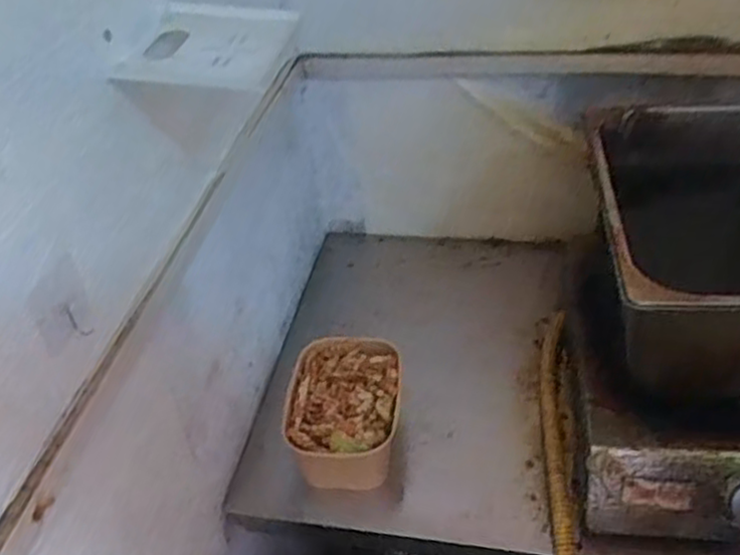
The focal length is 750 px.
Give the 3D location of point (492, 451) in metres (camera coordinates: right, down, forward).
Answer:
(0.135, 0.192, 0.828)

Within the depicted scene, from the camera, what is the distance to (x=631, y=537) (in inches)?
28.07

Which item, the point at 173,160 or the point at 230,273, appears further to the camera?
the point at 230,273

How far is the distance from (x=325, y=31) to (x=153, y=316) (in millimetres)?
501

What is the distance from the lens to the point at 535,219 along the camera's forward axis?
108.8 centimetres

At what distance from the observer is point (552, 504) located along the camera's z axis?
76.7 cm

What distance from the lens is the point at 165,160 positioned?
2.066ft

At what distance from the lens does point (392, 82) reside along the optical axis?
0.923 metres

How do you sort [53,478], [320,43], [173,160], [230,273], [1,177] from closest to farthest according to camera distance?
[1,177] < [53,478] < [173,160] < [230,273] < [320,43]

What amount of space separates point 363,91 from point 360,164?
0.110 meters

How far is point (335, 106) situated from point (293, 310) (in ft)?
0.893

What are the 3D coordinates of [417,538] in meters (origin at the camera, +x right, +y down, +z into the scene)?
(0.048, 0.264, 0.760)

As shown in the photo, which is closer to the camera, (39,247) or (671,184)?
(39,247)

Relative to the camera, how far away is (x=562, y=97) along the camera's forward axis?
3.006ft

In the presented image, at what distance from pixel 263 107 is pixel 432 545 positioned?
505mm

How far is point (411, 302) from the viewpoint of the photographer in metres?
1.016

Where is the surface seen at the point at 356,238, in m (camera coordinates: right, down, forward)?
(-0.020, -0.056, 1.080)

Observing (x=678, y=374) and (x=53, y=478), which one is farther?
(x=678, y=374)

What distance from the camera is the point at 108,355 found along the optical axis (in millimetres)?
559

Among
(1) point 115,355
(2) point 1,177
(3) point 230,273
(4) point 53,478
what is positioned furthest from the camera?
(3) point 230,273

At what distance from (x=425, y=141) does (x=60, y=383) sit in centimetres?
60.3

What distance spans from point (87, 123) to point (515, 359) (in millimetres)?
589

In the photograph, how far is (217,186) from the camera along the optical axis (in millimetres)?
742
